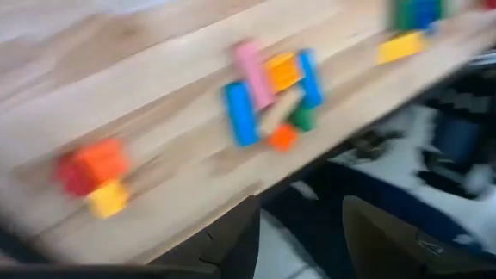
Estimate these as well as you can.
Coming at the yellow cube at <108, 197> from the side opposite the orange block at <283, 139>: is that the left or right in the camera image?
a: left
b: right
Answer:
a
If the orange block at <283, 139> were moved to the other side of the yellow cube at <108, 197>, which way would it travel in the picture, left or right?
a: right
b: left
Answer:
b
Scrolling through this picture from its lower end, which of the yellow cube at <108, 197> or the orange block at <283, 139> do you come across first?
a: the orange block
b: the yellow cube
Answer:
b
